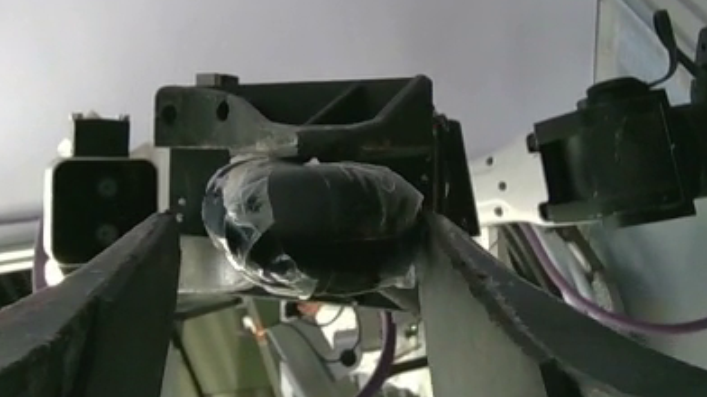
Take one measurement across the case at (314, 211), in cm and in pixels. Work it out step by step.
Real span ≈ 2.5 cm
Endpoints: (310, 297), (317, 162)
Span in the image = √((317 - 310)² + (297 - 162)²) = 135 px
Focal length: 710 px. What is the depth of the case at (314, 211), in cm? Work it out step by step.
Depth = focal length · real span / span in the image = 710 · 2.5 / 135 = 13.1 cm
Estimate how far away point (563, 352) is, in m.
0.08
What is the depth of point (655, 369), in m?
0.07
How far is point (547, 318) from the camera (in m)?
0.09
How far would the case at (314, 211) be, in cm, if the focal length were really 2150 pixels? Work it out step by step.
Depth = focal length · real span / span in the image = 2150 · 2.5 / 135 = 39.8 cm
